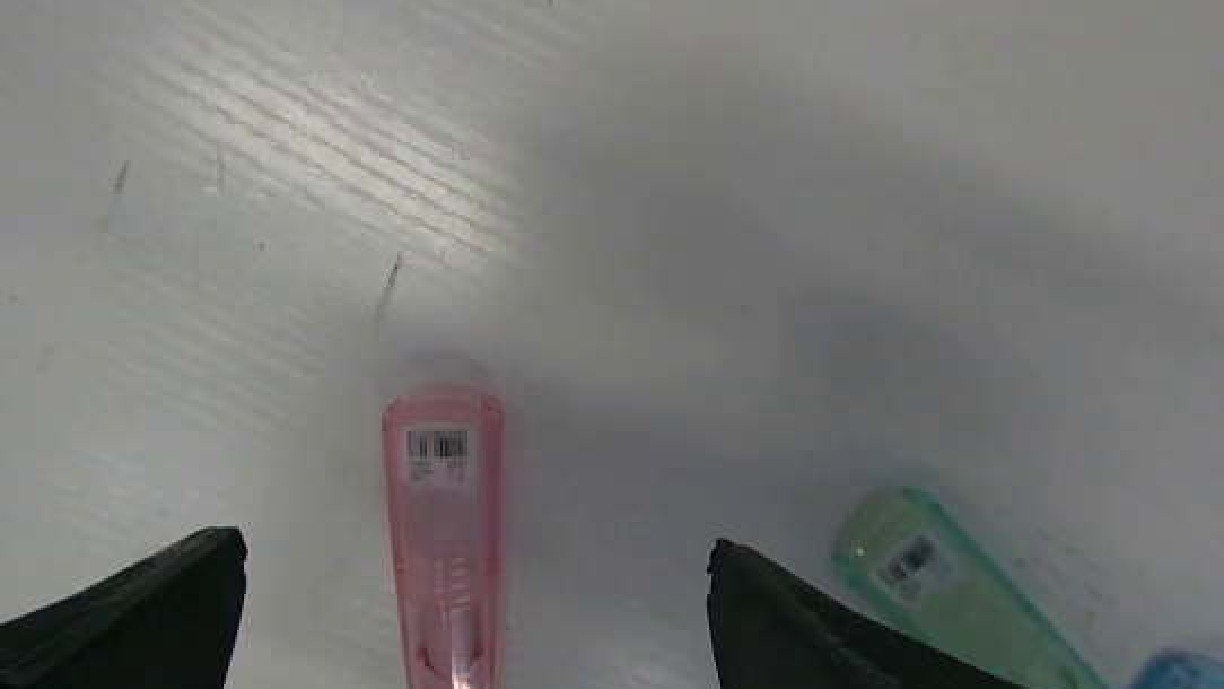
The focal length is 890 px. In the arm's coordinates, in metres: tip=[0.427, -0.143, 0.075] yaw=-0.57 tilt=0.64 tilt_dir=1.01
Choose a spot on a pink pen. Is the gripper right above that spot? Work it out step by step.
Pink pen: at (443, 588)
Where the gripper would land: (482, 480)
Gap right in the picture ≈ -0.009 m
Gap up in the picture ≈ -0.026 m
Picture right, in the arm's axes = (cos(yaw), sin(yaw)) = (cos(-0.57), sin(-0.57)) = (0.842, -0.540)
Picture up, in the arm's axes = (-sin(yaw), cos(yaw)) = (0.540, 0.842)
Move = gap right * picture right + gap up * picture up = -0.009 * (0.842, -0.540) + (-0.026) * (0.540, 0.842) = (-0.022, -0.017) m
Goal = tip + move = (0.427, -0.143) + (-0.022, -0.017) = (0.405, -0.160) m
Distance to move = sqrt((-0.022)^2 + (-0.017)^2) = 0.028 m
Lined up (within 0.02 m)? 0.028 >= 0.02, so no
